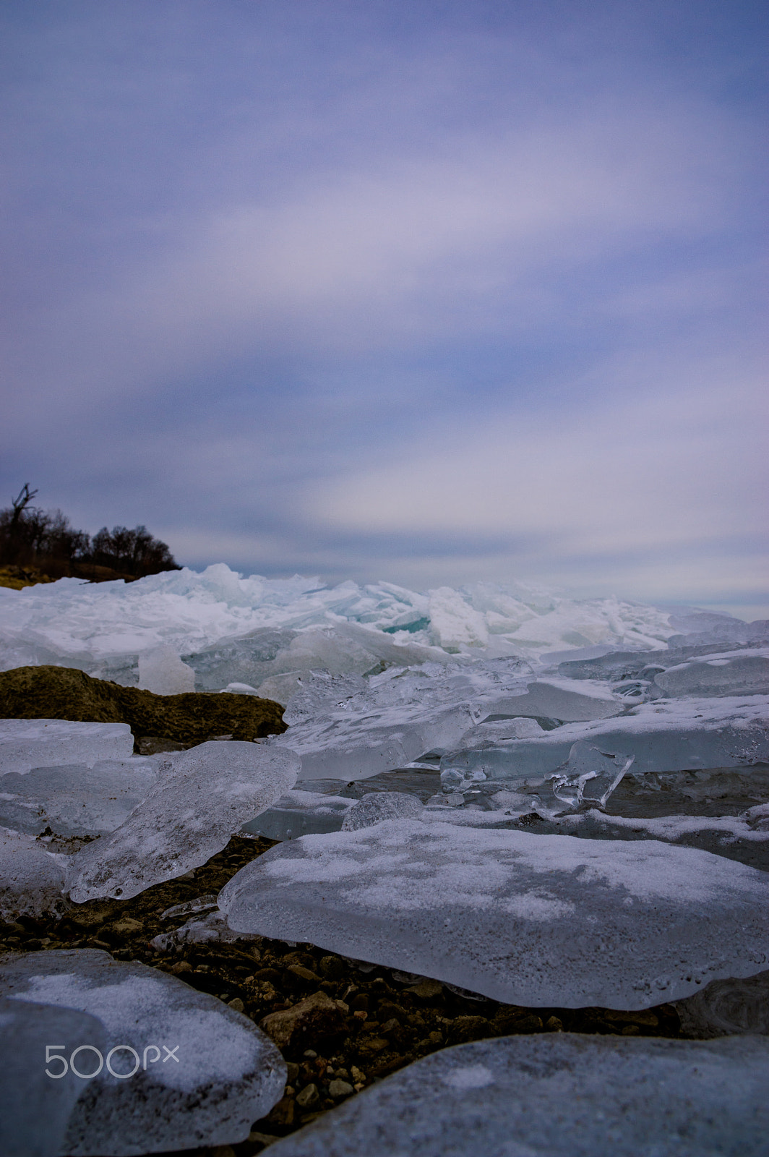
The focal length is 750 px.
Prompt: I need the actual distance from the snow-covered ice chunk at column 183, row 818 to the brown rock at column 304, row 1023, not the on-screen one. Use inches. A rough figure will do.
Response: approx. 23 inches

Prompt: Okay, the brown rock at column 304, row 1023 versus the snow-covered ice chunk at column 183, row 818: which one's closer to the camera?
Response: the brown rock

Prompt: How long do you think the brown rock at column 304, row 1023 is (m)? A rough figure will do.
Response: approx. 0.08 metres

